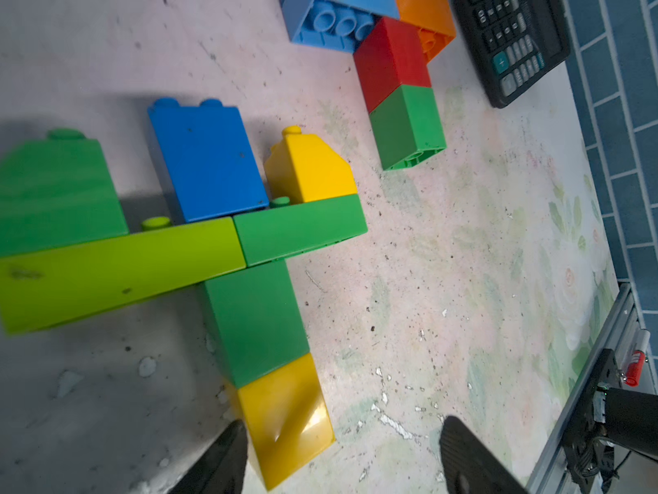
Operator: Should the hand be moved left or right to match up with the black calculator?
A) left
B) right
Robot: B)
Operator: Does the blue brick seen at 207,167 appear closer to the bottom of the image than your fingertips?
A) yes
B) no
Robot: B)
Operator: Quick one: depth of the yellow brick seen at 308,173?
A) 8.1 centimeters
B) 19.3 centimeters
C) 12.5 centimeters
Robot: C)
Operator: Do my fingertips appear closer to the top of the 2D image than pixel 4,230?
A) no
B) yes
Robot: A)
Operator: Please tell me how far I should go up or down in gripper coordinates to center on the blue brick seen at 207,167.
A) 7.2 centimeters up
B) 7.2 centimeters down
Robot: A)
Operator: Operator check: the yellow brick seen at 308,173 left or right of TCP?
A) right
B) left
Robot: B)
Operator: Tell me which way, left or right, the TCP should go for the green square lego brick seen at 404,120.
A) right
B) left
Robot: A)
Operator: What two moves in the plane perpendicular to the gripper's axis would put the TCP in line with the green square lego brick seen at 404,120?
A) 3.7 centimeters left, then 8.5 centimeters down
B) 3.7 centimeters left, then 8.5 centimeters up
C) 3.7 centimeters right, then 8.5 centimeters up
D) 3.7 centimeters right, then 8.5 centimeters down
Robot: C)
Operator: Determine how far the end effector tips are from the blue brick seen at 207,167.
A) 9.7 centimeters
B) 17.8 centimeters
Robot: A)
